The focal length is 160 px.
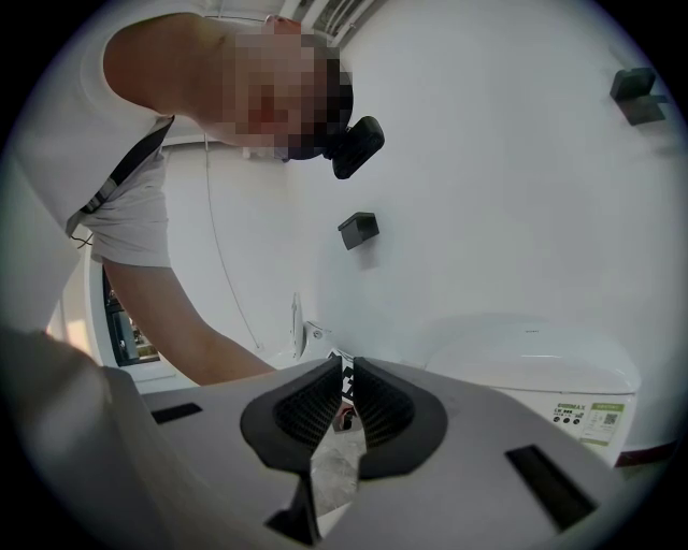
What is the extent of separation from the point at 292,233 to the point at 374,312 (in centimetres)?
139.2

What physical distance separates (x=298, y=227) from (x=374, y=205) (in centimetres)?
108.7

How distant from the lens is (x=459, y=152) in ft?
1.275

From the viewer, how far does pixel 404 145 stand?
0.545 metres

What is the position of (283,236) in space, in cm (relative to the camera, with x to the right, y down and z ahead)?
(-71.9, -43.0, 174.8)

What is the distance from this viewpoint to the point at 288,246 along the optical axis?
5.791ft

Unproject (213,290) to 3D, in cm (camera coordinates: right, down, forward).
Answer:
(-130.4, 15.4, 133.0)

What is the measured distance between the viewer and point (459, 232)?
452 mm

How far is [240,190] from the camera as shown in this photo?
5.116 ft

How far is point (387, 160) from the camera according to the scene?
2.071ft

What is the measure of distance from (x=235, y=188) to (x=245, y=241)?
0.673m

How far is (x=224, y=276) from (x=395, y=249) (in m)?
1.600

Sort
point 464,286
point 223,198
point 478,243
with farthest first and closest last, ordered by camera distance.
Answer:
1. point 223,198
2. point 464,286
3. point 478,243

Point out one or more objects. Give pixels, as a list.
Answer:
- tank (526, 360)

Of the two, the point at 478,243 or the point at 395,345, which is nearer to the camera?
the point at 478,243

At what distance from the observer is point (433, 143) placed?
44.9cm

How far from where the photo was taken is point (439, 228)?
0.509m

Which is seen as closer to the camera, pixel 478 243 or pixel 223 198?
pixel 478 243
